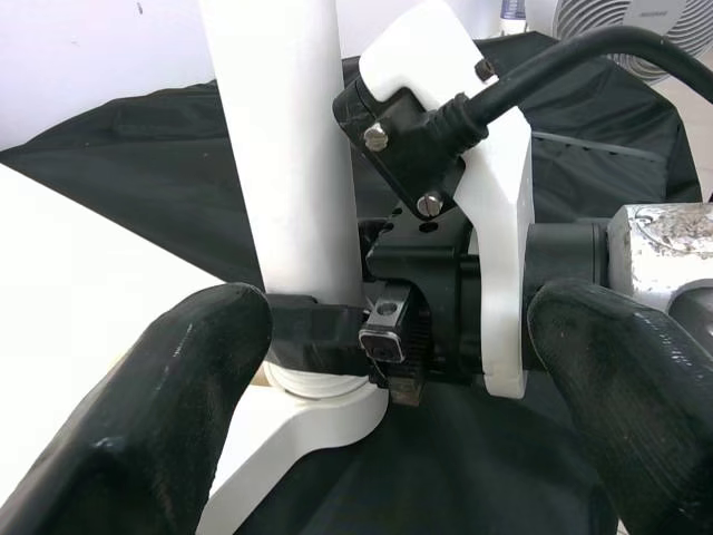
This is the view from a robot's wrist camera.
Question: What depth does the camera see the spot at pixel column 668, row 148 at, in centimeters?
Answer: 36.8

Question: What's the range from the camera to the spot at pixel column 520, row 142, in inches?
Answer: 4.5

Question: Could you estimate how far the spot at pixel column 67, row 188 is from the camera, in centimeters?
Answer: 37.7

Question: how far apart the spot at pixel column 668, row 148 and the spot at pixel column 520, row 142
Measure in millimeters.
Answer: 336

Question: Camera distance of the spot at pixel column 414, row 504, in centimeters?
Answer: 16.9

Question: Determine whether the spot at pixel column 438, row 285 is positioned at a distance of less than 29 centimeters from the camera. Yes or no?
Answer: yes

